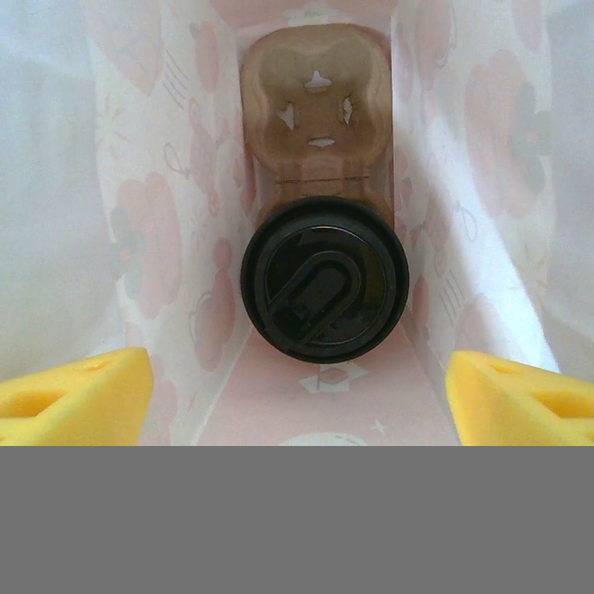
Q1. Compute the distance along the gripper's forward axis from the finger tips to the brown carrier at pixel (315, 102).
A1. Roughly 248 millimetres

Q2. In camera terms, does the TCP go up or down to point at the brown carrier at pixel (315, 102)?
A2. Up

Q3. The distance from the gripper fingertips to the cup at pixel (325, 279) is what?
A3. Roughly 88 millimetres

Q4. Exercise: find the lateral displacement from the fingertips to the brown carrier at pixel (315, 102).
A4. Right: 12 millimetres

